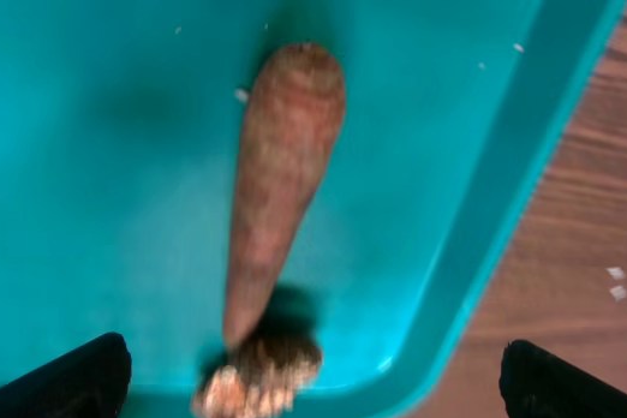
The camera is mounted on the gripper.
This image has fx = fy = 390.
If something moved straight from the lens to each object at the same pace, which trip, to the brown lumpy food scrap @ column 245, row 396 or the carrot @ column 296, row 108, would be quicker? The carrot
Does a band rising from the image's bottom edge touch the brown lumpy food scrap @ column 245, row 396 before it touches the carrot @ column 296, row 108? Yes
